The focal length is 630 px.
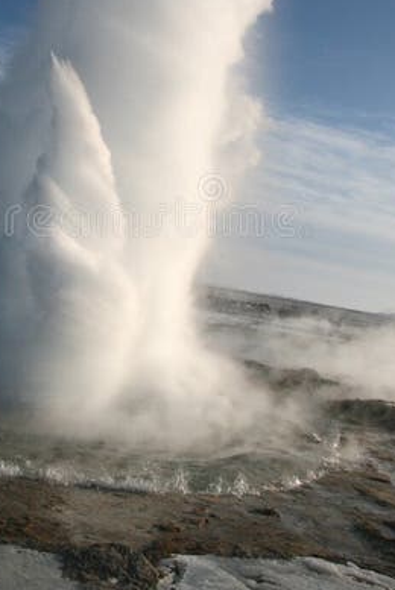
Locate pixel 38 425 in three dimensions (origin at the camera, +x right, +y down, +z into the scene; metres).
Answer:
(-2.66, 2.10, 10.70)

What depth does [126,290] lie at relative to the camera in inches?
500

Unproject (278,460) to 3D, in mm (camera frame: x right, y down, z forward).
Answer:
(1289, 2655, 11183)

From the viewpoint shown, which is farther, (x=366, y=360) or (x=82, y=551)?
(x=366, y=360)

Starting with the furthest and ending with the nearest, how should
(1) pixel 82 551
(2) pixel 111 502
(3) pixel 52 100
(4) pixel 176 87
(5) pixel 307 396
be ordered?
(5) pixel 307 396 > (4) pixel 176 87 > (3) pixel 52 100 > (2) pixel 111 502 > (1) pixel 82 551

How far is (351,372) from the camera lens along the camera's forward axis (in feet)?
84.0

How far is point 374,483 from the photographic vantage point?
11.2 metres

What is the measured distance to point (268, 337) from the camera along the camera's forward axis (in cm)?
3828

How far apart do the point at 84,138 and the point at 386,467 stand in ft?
27.2

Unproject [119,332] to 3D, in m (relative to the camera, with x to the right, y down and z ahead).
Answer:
(-1.59, 0.70, 12.74)

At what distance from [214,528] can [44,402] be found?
521 cm

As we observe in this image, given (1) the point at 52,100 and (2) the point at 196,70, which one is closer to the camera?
(1) the point at 52,100

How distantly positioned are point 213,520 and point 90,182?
21.6 ft

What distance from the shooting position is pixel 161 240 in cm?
1459

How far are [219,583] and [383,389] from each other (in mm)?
17067

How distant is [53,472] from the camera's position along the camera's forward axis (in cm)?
866

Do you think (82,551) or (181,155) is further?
(181,155)

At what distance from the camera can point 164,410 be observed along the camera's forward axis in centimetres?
1289

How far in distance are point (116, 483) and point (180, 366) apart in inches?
312

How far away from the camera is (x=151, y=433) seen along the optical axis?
11380 mm

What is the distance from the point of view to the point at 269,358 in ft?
86.1

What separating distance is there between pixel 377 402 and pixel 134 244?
8.76 meters

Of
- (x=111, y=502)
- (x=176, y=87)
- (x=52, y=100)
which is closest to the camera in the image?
(x=111, y=502)
